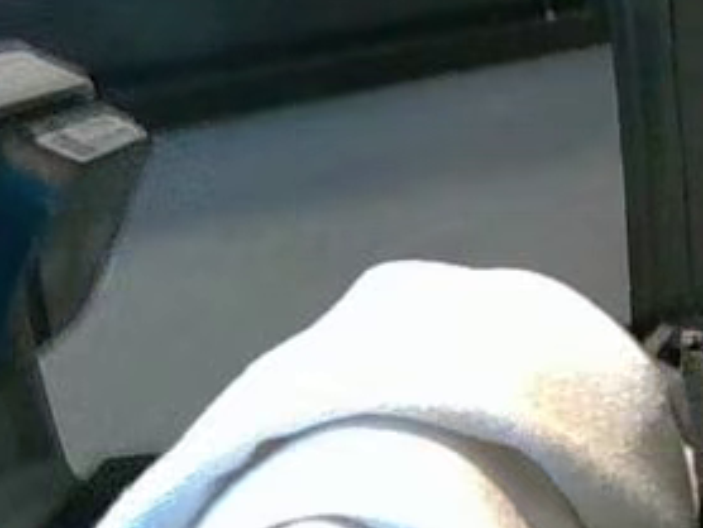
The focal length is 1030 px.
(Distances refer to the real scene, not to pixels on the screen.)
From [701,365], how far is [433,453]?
0.028 metres

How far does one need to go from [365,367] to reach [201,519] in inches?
0.75

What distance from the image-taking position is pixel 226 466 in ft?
0.296

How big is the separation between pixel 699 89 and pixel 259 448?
43.0 centimetres

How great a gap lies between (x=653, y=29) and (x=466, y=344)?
17.15 inches

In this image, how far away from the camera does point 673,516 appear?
84mm

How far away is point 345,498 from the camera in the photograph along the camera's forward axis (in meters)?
0.079

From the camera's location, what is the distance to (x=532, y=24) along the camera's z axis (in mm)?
696

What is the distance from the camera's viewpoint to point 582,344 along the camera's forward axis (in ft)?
0.320

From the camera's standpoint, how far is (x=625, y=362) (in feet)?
0.318

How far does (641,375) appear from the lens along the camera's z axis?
3.77 inches

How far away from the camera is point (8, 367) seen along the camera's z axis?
143 millimetres

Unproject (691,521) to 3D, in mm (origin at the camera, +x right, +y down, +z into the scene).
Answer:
(29, 22, 85)

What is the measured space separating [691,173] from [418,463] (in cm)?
43.6

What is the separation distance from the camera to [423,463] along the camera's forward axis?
0.268ft

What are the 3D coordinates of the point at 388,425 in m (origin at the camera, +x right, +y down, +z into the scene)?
(0.003, 0.014, 0.087)

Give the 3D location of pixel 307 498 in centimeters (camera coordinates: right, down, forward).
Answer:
(-0.3, 1.8, 8.1)
